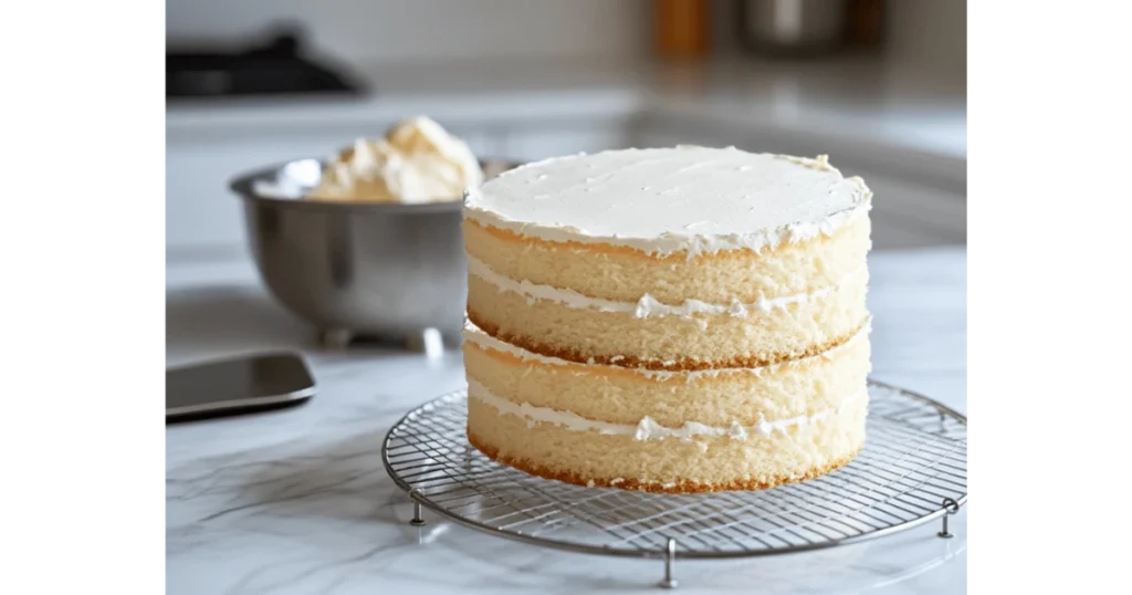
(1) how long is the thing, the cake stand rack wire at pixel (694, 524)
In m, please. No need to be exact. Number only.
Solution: 0.27
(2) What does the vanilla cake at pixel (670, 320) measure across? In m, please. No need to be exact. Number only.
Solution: 0.20
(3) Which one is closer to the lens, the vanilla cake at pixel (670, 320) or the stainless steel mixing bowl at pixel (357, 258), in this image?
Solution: vanilla cake
